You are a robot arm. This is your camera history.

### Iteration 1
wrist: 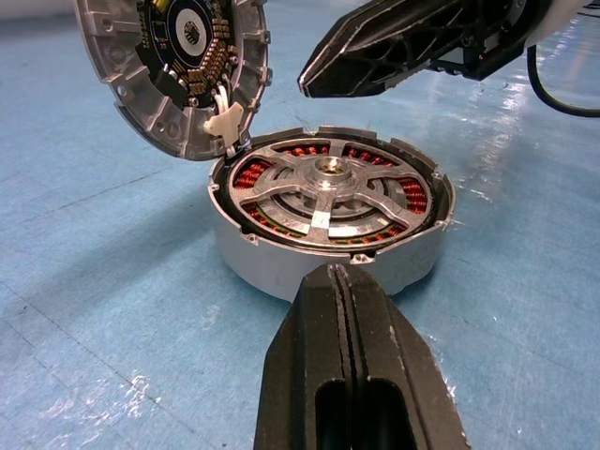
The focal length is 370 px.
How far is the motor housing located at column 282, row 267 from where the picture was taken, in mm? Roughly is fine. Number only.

117


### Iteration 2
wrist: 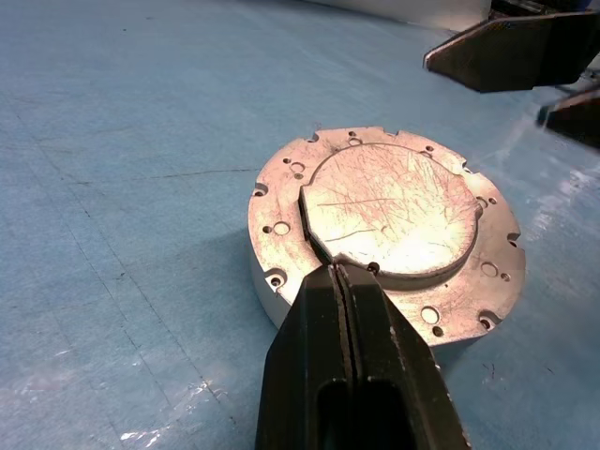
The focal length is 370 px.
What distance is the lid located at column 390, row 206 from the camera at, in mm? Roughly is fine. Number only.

124

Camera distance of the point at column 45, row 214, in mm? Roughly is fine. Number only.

133

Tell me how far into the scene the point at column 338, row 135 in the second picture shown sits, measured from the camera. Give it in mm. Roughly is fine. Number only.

150

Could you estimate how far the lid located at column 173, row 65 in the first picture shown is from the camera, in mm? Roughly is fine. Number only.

129

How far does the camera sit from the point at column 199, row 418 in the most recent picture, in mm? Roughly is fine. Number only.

101

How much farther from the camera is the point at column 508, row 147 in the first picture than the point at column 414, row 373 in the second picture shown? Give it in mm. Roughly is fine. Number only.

187

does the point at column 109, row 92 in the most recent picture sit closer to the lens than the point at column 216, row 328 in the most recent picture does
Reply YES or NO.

NO

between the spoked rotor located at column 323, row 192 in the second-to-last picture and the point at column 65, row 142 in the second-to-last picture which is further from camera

point at column 65, row 142 in the second-to-last picture

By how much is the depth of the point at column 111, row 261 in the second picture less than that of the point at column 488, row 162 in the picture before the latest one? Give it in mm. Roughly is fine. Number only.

103

